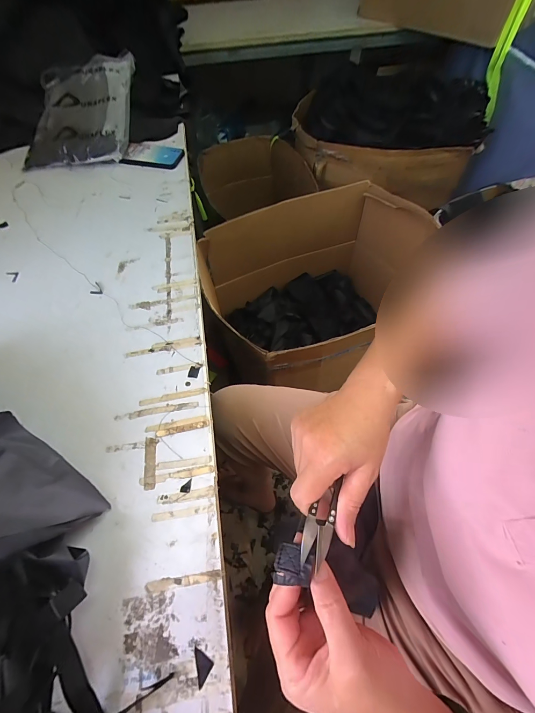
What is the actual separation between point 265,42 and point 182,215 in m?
1.344

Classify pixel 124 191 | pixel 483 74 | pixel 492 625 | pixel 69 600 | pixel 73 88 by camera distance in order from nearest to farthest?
pixel 492 625 < pixel 69 600 < pixel 124 191 < pixel 73 88 < pixel 483 74

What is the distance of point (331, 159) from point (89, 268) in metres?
1.000

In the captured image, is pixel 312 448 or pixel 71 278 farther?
pixel 71 278

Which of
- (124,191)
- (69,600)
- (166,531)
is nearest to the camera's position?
(69,600)

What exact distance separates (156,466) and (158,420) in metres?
0.065

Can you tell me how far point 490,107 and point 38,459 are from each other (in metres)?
1.656

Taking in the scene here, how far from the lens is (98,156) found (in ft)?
2.380

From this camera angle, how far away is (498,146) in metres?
1.077

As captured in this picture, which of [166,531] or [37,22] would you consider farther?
[37,22]

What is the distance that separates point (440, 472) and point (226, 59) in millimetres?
2061

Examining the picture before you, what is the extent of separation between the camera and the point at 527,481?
0.700 ft

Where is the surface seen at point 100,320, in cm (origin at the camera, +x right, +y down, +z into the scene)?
(-29.5, -6.3, 52.7)

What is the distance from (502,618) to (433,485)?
105mm

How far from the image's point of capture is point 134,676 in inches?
11.89

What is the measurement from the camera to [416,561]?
0.332 m

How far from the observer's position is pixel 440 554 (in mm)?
290

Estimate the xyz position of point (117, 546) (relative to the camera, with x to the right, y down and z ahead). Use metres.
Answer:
(-0.181, 0.230, 0.361)

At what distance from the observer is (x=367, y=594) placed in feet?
1.326

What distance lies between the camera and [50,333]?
1.673 feet

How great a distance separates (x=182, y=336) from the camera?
50.6 cm

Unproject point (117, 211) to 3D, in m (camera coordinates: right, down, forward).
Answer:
(-0.330, -0.319, 0.659)

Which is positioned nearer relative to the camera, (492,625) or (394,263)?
(492,625)
